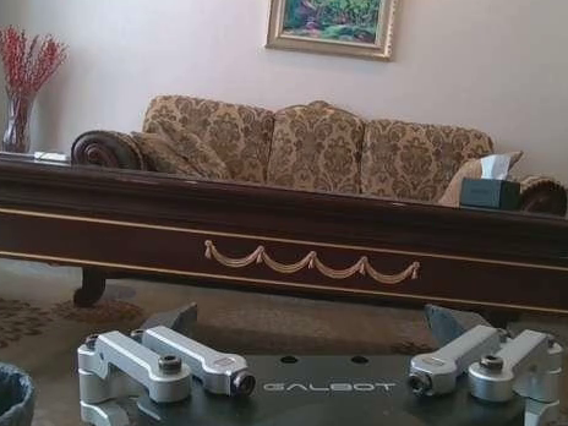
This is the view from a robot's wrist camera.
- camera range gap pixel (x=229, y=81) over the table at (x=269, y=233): 2.05 m
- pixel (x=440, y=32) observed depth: 3.01 m
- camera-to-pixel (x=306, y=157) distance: 2.76 m
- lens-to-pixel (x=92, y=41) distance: 3.05 m
